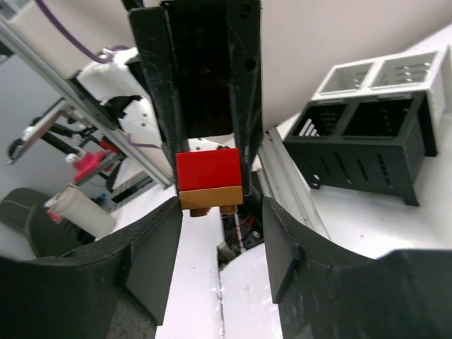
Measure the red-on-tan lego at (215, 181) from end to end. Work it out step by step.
Actual size ≈ 3.2 cm
Edges: (179, 185), (240, 179)
Size in pixels = √((240 − 179)² + (185 − 179)²) = 61 px
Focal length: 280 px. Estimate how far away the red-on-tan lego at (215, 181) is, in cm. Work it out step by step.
Depth = focal length × actual size ÷ size in pixels = 280 × 3.2 ÷ 61 = 14.7 cm
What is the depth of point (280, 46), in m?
0.696
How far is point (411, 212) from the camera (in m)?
0.406
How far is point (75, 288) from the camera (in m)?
0.050
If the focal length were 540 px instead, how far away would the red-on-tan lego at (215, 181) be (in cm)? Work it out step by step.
Depth = focal length × actual size ÷ size in pixels = 540 × 3.2 ÷ 61 = 28.3 cm
